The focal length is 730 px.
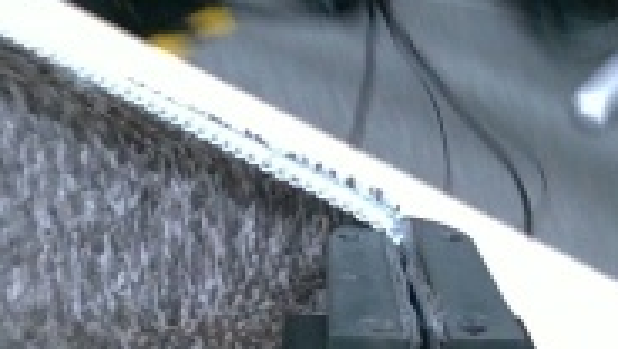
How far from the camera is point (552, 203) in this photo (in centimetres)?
147.4

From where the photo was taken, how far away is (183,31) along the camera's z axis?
177.2cm

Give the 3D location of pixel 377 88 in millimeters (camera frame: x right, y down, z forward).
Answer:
(160, -195, 1699)

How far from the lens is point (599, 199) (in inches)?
58.91

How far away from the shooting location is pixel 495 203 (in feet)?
4.773

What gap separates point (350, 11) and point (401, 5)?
0.520 feet

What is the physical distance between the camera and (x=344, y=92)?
1671mm

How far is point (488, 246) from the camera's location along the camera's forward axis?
1.522 ft

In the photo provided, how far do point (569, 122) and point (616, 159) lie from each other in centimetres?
14.4

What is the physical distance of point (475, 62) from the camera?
182.7cm

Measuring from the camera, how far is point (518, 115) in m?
1.680

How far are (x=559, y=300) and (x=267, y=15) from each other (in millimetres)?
1540

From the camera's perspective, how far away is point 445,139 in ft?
5.206

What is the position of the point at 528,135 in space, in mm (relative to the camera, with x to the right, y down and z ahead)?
(492, -85, 1627)

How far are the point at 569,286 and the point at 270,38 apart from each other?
1.431 metres

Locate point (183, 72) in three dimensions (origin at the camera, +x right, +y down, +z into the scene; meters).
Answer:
(-0.096, -0.077, 0.568)
